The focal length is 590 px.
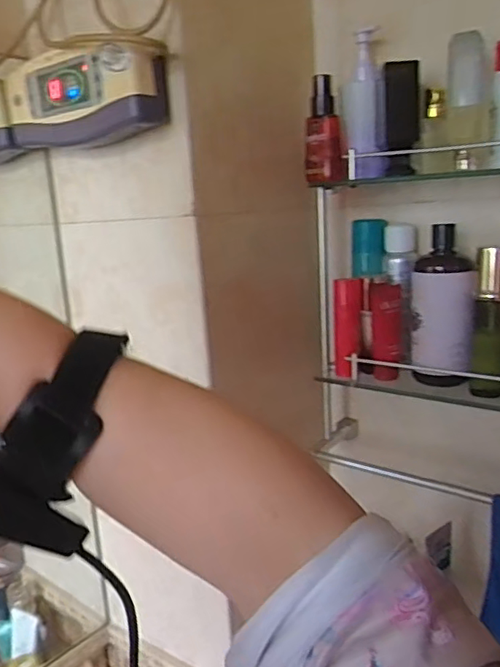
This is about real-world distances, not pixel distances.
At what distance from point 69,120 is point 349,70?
0.36 meters

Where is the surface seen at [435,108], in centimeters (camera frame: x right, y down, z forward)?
(19.9, -24.0, 62.9)

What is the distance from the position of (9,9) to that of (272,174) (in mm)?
366

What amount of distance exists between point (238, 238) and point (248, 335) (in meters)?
0.12

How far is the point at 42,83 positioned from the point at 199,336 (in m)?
0.33

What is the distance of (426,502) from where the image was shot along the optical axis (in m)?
0.83

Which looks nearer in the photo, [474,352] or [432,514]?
[474,352]

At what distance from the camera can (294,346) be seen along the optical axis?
76.6cm

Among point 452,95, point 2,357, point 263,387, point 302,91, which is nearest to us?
point 2,357

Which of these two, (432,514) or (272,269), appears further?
(432,514)

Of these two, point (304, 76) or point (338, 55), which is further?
point (338, 55)

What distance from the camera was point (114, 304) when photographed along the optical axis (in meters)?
0.75

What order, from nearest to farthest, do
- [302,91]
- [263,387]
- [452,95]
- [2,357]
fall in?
1. [2,357]
2. [452,95]
3. [302,91]
4. [263,387]

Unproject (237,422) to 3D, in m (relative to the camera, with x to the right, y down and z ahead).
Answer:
(-0.006, 0.041, 0.272)

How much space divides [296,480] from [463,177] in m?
0.49

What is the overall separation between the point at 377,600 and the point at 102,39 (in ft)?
1.87

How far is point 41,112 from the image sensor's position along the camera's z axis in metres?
0.68

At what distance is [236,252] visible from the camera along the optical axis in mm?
718

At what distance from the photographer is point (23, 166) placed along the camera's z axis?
80.0 cm

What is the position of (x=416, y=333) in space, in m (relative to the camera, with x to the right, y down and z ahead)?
(0.195, 0.000, 0.682)

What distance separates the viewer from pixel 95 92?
61.2 centimetres

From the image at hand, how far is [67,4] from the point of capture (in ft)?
2.28

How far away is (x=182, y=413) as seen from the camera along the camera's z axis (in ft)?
0.87
